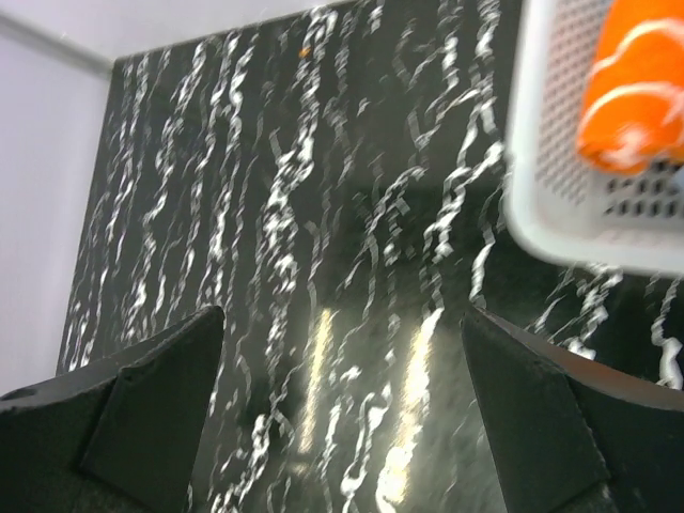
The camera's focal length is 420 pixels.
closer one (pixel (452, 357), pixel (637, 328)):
Pixel (637, 328).
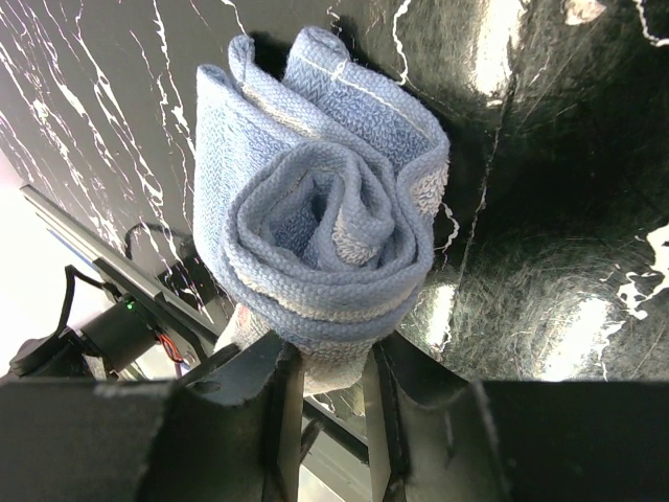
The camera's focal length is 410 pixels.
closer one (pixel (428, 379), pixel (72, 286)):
Pixel (428, 379).
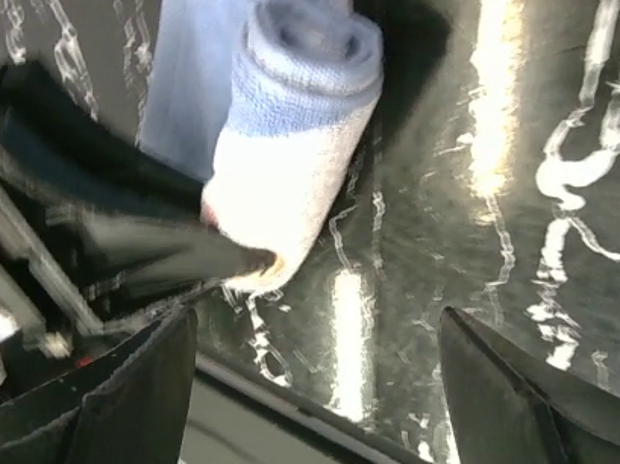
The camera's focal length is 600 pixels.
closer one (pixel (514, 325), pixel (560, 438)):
Pixel (560, 438).
